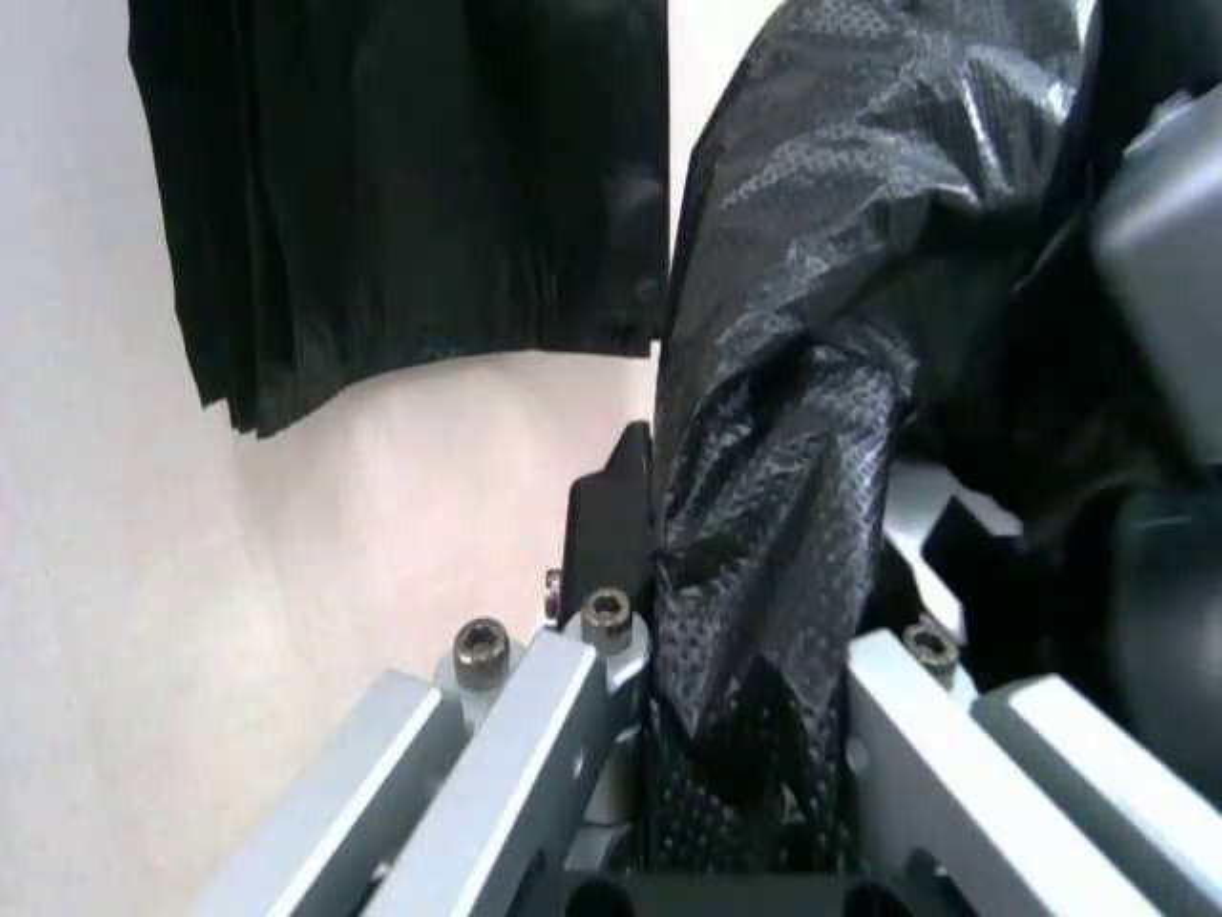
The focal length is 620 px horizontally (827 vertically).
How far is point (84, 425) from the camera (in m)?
0.308
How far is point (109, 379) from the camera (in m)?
0.310
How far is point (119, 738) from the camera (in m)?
0.337
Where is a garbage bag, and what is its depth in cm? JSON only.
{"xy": [405, 182], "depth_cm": 36.0}
